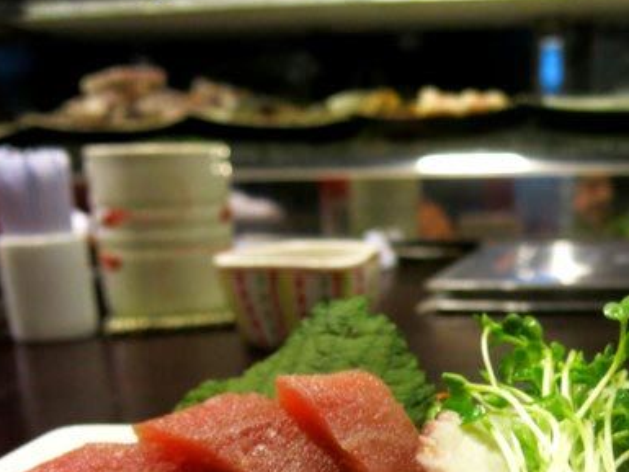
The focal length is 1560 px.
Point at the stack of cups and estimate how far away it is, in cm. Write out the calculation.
Location: (160, 227)
Edges: (156, 144), (165, 324)
Apparent size = sqrt((165 - 156)^2 + (324 - 144)^2) = 180 px
Actual size ≈ 7.8 cm
Distance = focal length * actual size / apparent size = 1560 * 7.8 / 180 = 67.6 cm
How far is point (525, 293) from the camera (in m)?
0.689
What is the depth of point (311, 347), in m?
0.489
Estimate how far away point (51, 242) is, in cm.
64.0
